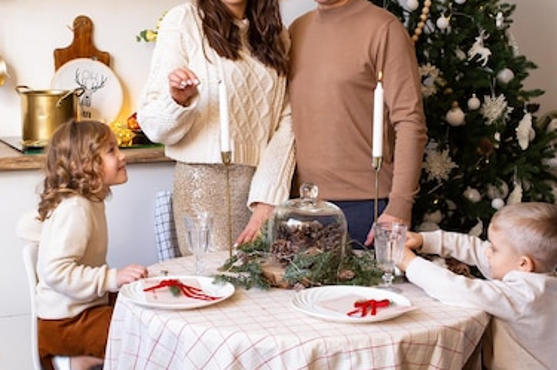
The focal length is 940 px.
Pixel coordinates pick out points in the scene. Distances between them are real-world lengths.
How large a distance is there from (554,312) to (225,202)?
0.94m

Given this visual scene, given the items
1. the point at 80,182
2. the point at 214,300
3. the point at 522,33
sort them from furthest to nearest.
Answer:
the point at 522,33 → the point at 80,182 → the point at 214,300

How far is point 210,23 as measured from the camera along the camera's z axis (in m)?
2.48

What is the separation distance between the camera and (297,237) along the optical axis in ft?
6.87

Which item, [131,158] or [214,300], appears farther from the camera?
[131,158]

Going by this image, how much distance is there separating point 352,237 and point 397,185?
20cm

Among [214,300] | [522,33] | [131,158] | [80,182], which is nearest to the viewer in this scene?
[214,300]

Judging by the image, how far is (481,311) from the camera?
190cm

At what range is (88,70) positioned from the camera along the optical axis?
3.31 metres

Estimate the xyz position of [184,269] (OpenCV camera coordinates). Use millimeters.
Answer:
(-218, 198, 2177)

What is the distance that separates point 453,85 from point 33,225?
1.59 metres

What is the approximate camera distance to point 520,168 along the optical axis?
3314mm

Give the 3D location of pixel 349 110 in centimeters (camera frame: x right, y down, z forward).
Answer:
(19, -20, 252)

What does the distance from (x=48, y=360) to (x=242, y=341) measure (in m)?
0.78

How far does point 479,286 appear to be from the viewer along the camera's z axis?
1.89m

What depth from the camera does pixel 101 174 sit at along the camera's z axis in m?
2.25

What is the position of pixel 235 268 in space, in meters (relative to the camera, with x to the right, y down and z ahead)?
(-0.10, 0.19, 2.09)

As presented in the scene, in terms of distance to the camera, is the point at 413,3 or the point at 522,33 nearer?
the point at 413,3

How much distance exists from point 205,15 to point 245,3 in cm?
13

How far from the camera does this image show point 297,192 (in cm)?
266

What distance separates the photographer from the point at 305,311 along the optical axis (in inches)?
71.7

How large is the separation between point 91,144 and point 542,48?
255cm

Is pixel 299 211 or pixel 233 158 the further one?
pixel 233 158
